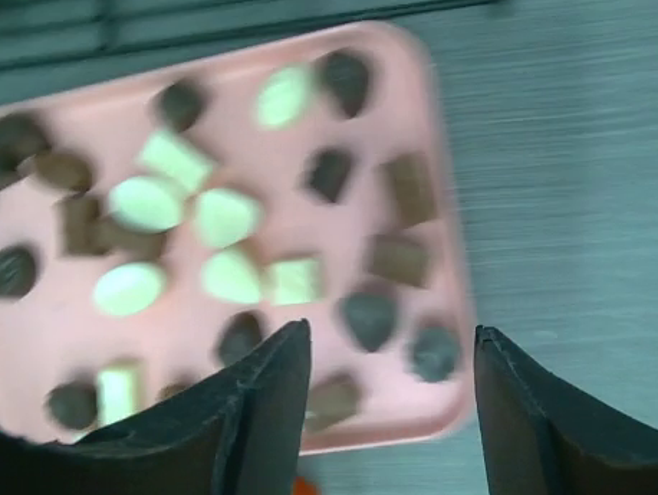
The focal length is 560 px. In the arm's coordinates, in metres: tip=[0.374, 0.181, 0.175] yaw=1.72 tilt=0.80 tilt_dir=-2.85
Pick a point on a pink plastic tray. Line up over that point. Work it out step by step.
Pink plastic tray: at (25, 347)
Going straight down, the gripper lands at: (435, 276)
Gap right in the image ~ -0.250 m
Gap up in the image ~ -0.049 m
Image right, in the arm's axes = (cos(yaw), sin(yaw)) = (cos(1.72), sin(1.72)) = (-0.149, 0.989)
Image up, in the arm's axes = (-sin(yaw), cos(yaw)) = (-0.989, -0.149)
Move = gap right * image right + gap up * image up = -0.250 * (-0.149, 0.989) + (-0.049) * (-0.989, -0.149) = (0.086, -0.240) m
Goal = tip + move = (0.374, 0.181) + (0.086, -0.240) = (0.460, -0.059) m
Distance to move = sqrt(0.086**2 + (-0.240)**2) = 0.255 m
Lined up before moving (within 0.02 m)? 0.255 >= 0.02, so no
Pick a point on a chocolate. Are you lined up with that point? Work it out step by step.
Chocolate: at (401, 261)
Going straight down, the gripper lands at: (435, 276)
Gap right in the image ~ -0.018 m
Gap up in the image ~ 0.008 m
Image right, in the arm's axes = (cos(yaw), sin(yaw)) = (cos(1.72), sin(1.72)) = (-0.149, 0.989)
Image up, in the arm's axes = (-sin(yaw), cos(yaw)) = (-0.989, -0.149)
Move = gap right * image right + gap up * image up = -0.018 * (-0.149, 0.989) + 0.008 * (-0.989, -0.149) = (-0.005, -0.019) m
Goal = tip + move = (0.374, 0.181) + (-0.005, -0.019) = (0.369, 0.162) m
Distance to move = sqrt((-0.005)**2 + (-0.019)**2) = 0.01965 m
Lined up (within 0.02 m)? 0.01965 < 0.02, so yes
